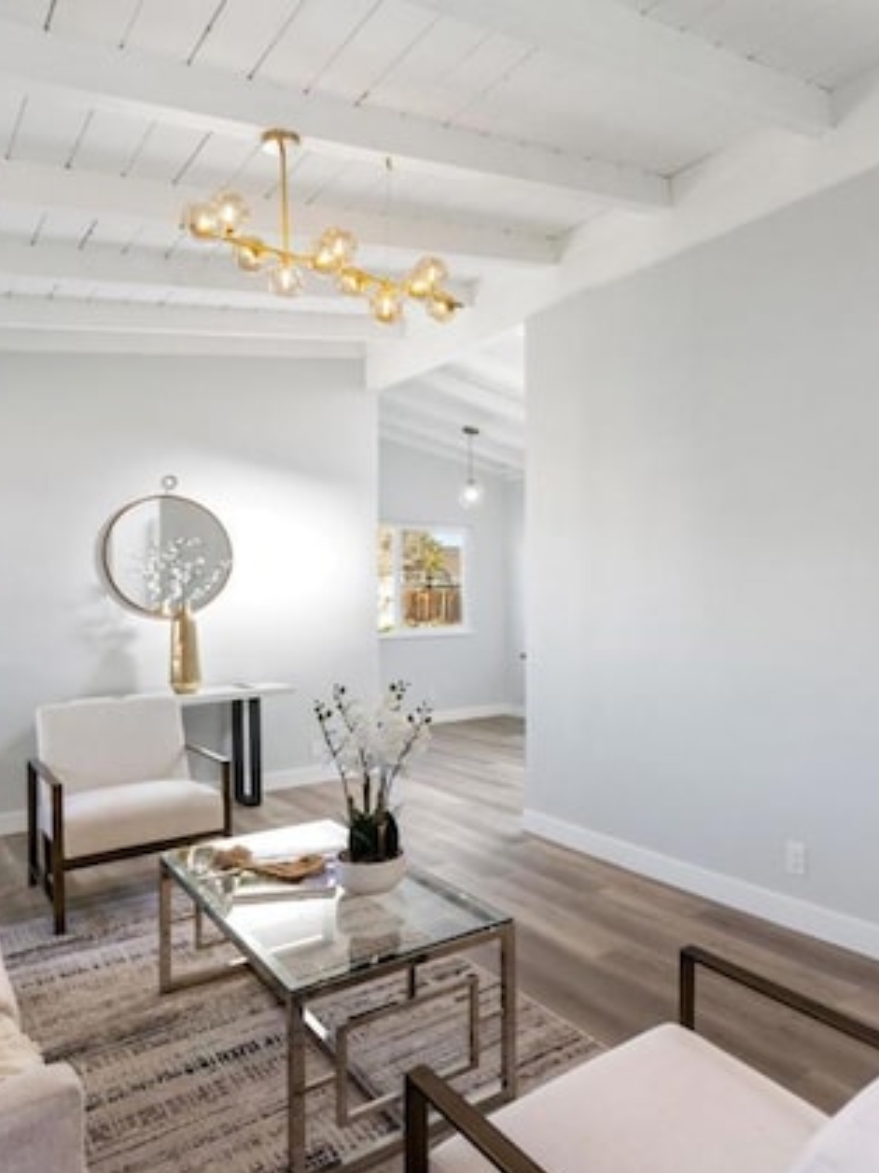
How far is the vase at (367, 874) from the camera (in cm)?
243.4
